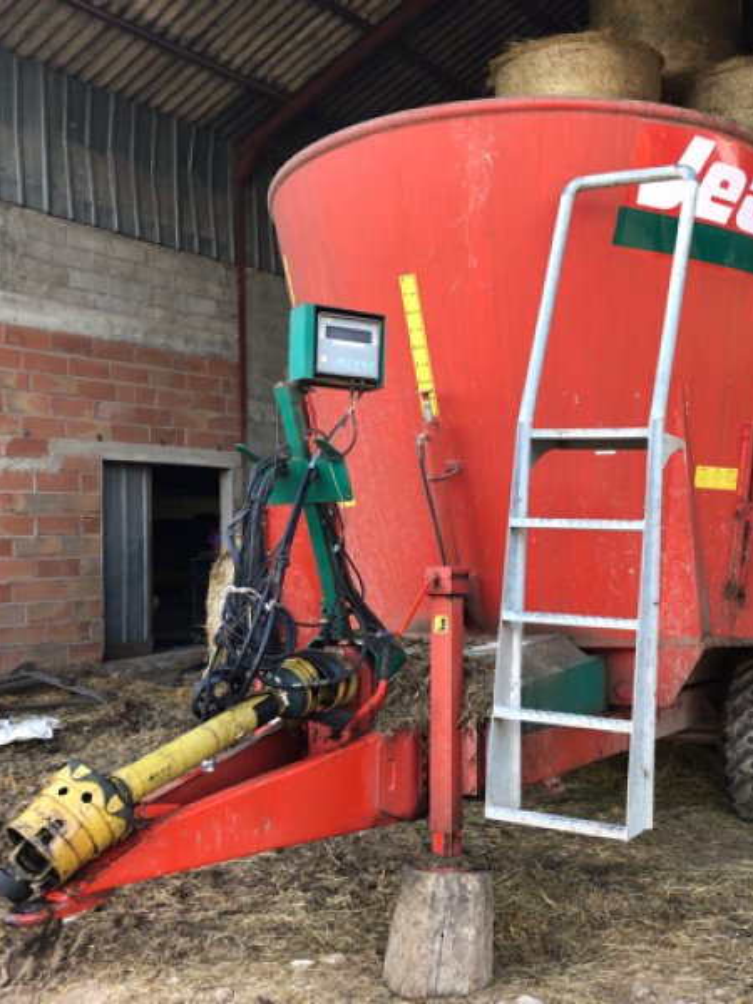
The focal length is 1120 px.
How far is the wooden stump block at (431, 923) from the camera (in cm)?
267.8
